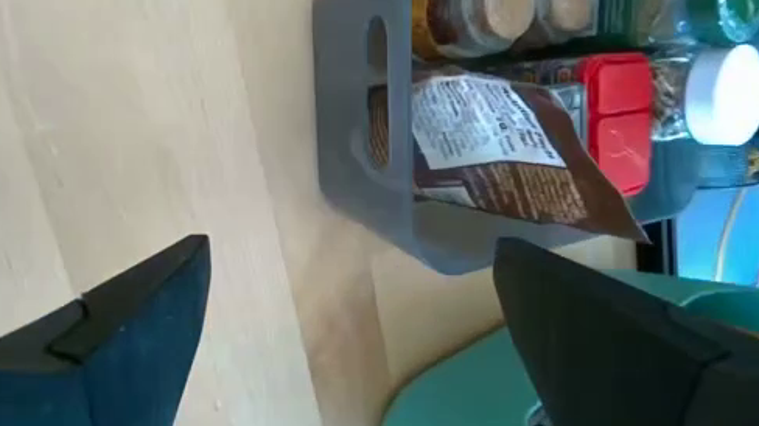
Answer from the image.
**Question:** Is the white label located at (498, 151) lost if only the right half of the frame is kept?
**Answer:** no

**Question:** If someone looked at this image through the back of the sheet, on which side of the white-capped bottle located at (727, 86) would they see the white label located at (498, 151), right or left?
**Answer:** right

**Question:** In a top-to-bottom list of what's in the photo, would the white-capped bottle located at (727, 86) be placed ahead of the white label located at (498, 151)?
**Answer:** yes

**Question:** In the picture, is moving to the white-capped bottle located at (727, 86) from the centre a move towards or away from the right edge?
**Answer:** towards

**Question:** If this image loads line by line from the top down, which of the white-capped bottle located at (727, 86) or the white label located at (498, 151) appears on screen first?
**Answer:** the white-capped bottle

